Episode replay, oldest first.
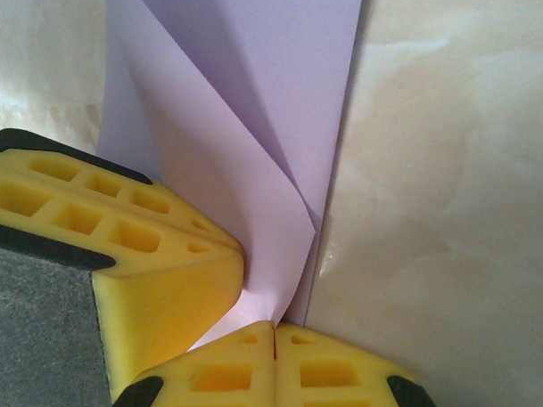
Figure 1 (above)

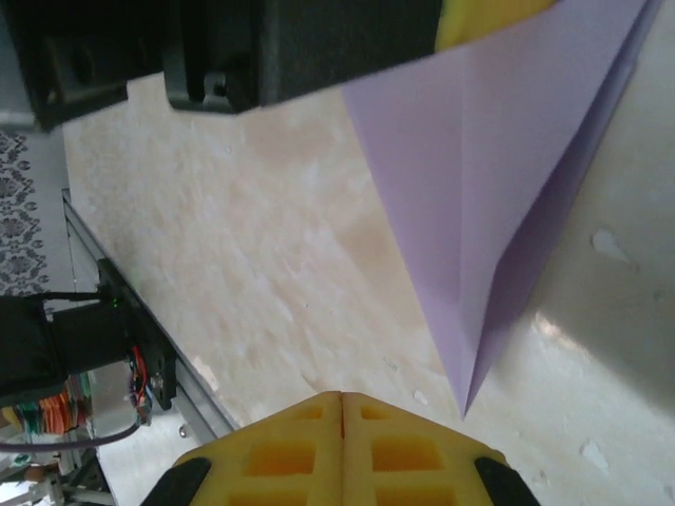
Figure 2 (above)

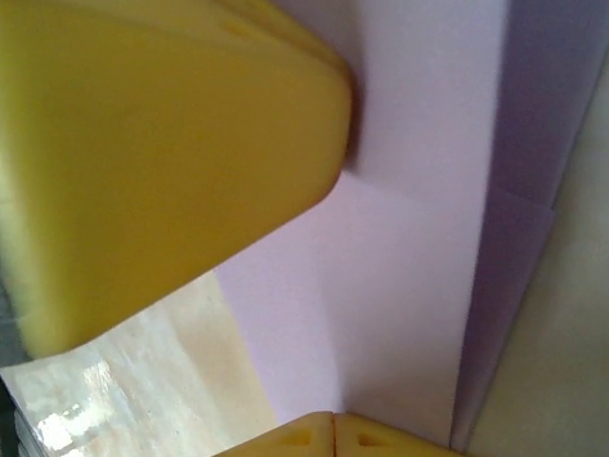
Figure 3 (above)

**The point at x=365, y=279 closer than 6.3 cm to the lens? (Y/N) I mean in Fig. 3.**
N

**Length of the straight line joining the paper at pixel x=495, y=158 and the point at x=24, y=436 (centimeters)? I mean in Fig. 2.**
95.9

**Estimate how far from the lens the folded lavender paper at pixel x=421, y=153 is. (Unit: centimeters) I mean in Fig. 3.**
6.6

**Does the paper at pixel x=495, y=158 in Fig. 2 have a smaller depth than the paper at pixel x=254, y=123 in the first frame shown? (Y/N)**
N

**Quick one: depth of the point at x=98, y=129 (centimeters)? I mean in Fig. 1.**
13.4

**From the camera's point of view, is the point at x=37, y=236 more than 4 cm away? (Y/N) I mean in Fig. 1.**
Y

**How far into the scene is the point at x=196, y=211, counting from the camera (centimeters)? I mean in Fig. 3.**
5.0

